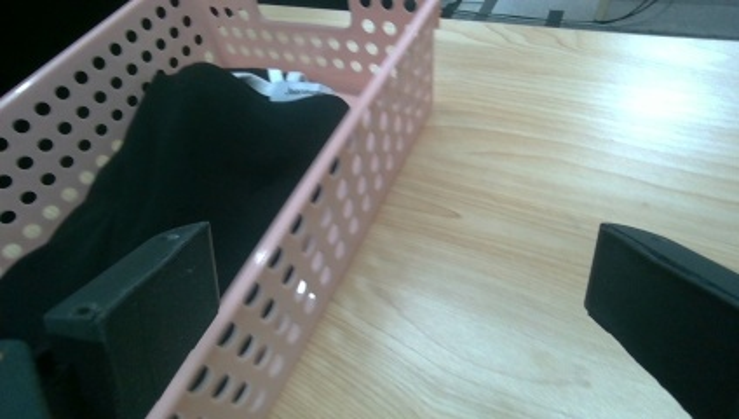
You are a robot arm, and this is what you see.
Q: Taking the spot at (617, 309) as the reference, how far behind it is the spot at (236, 383) in depth? In cm, please. Digits only.
A: 6.7
Q: What's the camera's distance to the spot at (337, 236)? In cm, please. Digits only.
A: 18.5
Q: Estimate how far from the lens the black cloth @ (175, 164) is. In cm, please. Digits only.
A: 22.0
Q: Guess how far the pink basket @ (344, 217) is from the lens. In cm, please. Digits only.
A: 18.5
Q: camera to the spot at (569, 140) distance pls
In cm, please. Digits only.
A: 22.7
Q: I want to know how far the pink basket @ (344, 217) is from the black cloth @ (175, 164). In cm, please. Digits only.
A: 11.1
Q: Which is at less depth: the spot at (558, 93) or the spot at (461, 254)?
A: spot at (461, 254)
